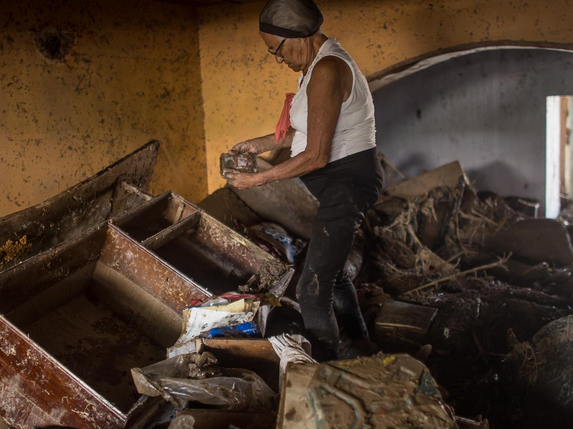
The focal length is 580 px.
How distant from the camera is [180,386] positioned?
2.18 metres

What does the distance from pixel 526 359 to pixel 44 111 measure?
330 centimetres

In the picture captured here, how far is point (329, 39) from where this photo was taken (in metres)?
2.59

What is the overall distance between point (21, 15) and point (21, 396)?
255cm

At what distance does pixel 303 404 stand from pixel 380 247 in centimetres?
309

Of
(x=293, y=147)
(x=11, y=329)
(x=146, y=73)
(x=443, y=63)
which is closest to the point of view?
(x=11, y=329)

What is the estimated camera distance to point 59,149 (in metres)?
4.00

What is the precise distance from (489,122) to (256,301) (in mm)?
4925

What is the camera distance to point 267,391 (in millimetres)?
2309

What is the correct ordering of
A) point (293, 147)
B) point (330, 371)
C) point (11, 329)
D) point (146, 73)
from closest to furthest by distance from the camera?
1. point (330, 371)
2. point (11, 329)
3. point (293, 147)
4. point (146, 73)

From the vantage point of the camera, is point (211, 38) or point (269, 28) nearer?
point (269, 28)

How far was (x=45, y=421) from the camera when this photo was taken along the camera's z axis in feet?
7.56

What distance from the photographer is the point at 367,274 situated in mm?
4573

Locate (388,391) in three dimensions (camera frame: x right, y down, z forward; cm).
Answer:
(31, 54, 178)

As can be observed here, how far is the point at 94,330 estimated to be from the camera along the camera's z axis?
9.65 feet

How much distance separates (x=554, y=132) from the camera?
22.0ft

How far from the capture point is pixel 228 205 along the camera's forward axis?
4159mm

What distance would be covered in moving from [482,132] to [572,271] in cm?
233

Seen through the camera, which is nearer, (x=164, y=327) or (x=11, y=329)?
(x=11, y=329)

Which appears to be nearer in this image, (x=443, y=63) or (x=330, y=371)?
(x=330, y=371)

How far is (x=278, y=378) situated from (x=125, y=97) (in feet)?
9.46

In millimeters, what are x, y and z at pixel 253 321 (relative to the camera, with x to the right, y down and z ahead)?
(-151, 481, 2584)

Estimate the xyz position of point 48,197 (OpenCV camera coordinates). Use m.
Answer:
(-1.69, -0.12, 3.99)
